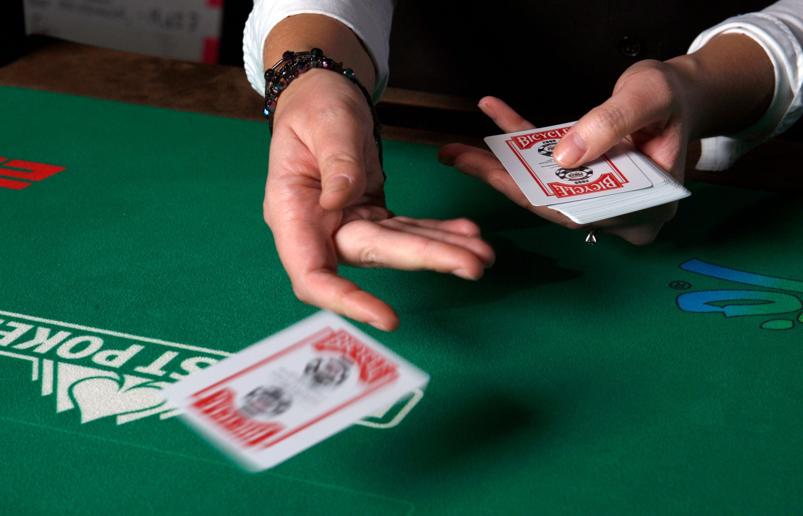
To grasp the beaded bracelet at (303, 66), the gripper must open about 7.0 cm.
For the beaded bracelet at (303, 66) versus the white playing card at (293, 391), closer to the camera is the white playing card.
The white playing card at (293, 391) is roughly 5.2 cm across.
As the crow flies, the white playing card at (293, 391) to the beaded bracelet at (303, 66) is 20.5 cm.
